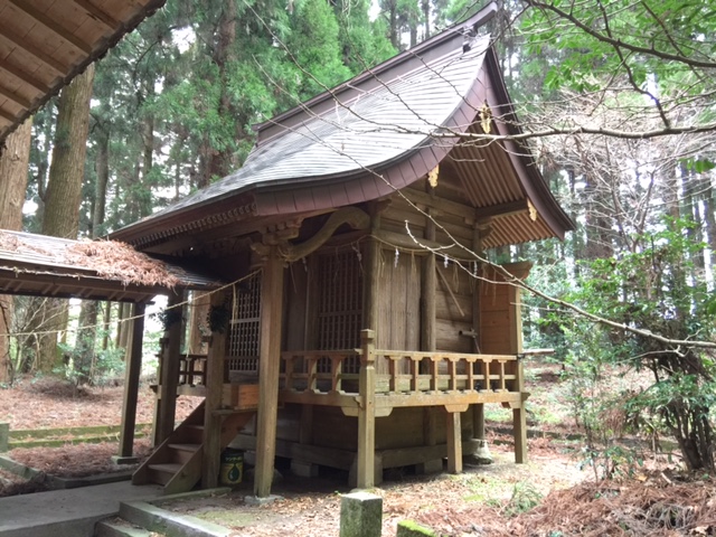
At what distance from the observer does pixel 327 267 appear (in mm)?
8727

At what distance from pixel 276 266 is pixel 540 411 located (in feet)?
34.9

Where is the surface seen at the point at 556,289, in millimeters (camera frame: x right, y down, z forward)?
(6763, 705, 18172)

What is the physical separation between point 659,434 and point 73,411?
487 inches

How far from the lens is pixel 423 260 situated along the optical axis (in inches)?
351

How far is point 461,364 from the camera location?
31.3 feet

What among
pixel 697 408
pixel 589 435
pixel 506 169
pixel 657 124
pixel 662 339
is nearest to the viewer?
pixel 662 339

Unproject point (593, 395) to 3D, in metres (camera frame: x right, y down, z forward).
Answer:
(3.03, 1.63, 6.86)

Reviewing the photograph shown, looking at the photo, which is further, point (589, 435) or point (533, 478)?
point (533, 478)

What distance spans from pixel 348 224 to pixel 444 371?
3.09m

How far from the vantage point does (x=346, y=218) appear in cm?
761

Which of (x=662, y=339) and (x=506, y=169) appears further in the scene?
(x=506, y=169)

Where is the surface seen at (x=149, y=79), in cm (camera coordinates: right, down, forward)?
(-654, -591, 1672)

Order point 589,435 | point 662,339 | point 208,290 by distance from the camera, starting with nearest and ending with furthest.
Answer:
point 662,339, point 589,435, point 208,290

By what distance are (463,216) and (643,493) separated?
19.5ft

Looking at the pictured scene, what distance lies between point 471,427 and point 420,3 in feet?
72.9

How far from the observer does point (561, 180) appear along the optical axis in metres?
23.2

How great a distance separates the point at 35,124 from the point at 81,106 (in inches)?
148

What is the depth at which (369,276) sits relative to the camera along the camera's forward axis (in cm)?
786

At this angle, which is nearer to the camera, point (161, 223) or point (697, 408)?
point (697, 408)

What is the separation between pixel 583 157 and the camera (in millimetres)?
12195

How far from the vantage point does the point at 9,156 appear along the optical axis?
12.0m

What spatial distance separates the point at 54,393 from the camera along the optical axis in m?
14.1
